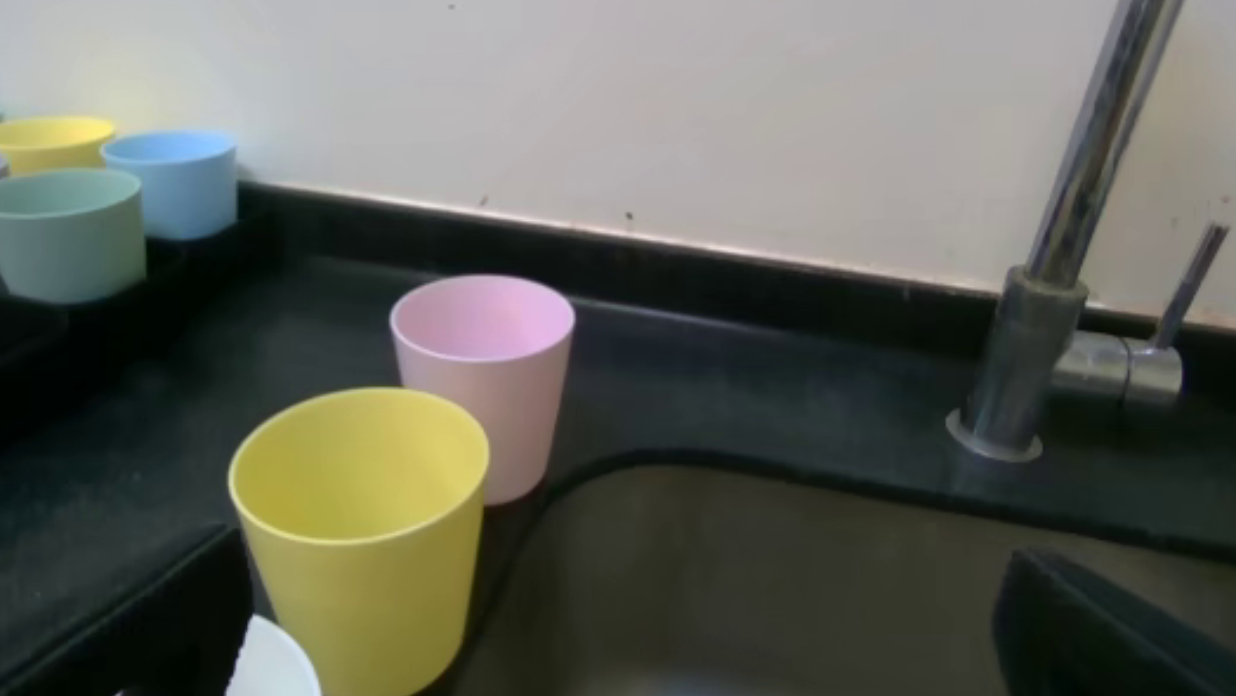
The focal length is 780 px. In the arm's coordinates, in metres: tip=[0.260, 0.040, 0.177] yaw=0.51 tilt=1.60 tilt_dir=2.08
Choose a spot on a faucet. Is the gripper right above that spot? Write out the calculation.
Faucet: pixel (1041, 355)
Spot straight below the gripper: below the image
Error right in the image ≈ 0.201 m
Error up in the image ≈ 0.255 m
Image right, in the arm's axes = (cos(yaw), sin(yaw)) = (cos(0.51), sin(0.51)) = (0.873, 0.488)
Image up, in the arm's axes = (-sin(yaw), cos(yaw)) = (-0.488, 0.873)
Move = error right × image right + error up × image up = 0.201 × (0.873, 0.488) + 0.255 × (-0.488, 0.873) = (0.051, 0.321) m
Goal = tip + move = (0.260, 0.040) + (0.051, 0.321) = (0.311, 0.361) m
Length of the move = √(0.051² + 0.321²) = 0.325 m
Lined up (within 0.02 m)? 0.325 ≥ 0.02, so no
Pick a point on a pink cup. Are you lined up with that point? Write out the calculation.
Pink cup: pixel (480, 324)
Spot straight below the gripper: below the image
Error right in the image ≈ -0.069 m
Error up in the image ≈ 0.236 m
Image right, in the arm's axes = (cos(yaw), sin(yaw)) = (cos(0.51), sin(0.51)) = (0.873, 0.488)
Image up, in the arm's axes = (-sin(yaw), cos(yaw)) = (-0.488, 0.873)
Move = error right × image right + error up × image up = -0.069 × (0.873, 0.488) + 0.236 × (-0.488, 0.873) = (-0.175, 0.172) m
Goal = tip + move = (0.260, 0.040) + (-0.175, 0.172) = (0.085, 0.212) m
Length of the move = √((-0.175)² + 0.172²) = 0.245 m
Lined up (within 0.02 m)? 0.245 ≥ 0.02, so no
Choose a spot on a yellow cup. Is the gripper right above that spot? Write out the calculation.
Yellow cup: pixel (359, 470)
Spot straight below the gripper: below the image
Error right in the image ≈ -0.093 m
Error up in the image ≈ 0.140 m
Image right, in the arm's axes = (cos(yaw), sin(yaw)) = (cos(0.51), sin(0.51)) = (0.873, 0.488)
Image up, in the arm's axes = (-sin(yaw), cos(yaw)) = (-0.488, 0.873)
Move = error right × image right + error up × image up = -0.093 × (0.873, 0.488) + 0.140 × (-0.488, 0.873) = (-0.150, 0.077) m
Goal = tip + move = (0.260, 0.040) + (-0.150, 0.077) = (0.110, 0.117) m
Length of the move = √((-0.150)² + 0.077²) = 0.169 m
Lined up (within 0.02 m)? 0.169 ≥ 0.02, so no
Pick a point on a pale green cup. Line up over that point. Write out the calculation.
Pale green cup: pixel (55, 218)
Spot straight below the gripper: below the image
Error right in the image ≈ -0.281 m
Error up in the image ≈ 0.270 m
Image right, in the arm's axes = (cos(yaw), sin(yaw)) = (cos(0.51), sin(0.51)) = (0.873, 0.488)
Image up, in the arm's axes = (-sin(yaw), cos(yaw)) = (-0.488, 0.873)
Move = error right × image right + error up × image up = -0.281 × (0.873, 0.488) + 0.270 × (-0.488, 0.873) = (-0.377, 0.099) m
Goal = tip + move = (0.260, 0.040) + (-0.377, 0.099) = (-0.117, 0.139) m
Length of the move = √((-0.377)² + 0.099²) = 0.390 m
Lined up to begin with (within 0.02 m)? 0.390 ≥ 0.02, so no
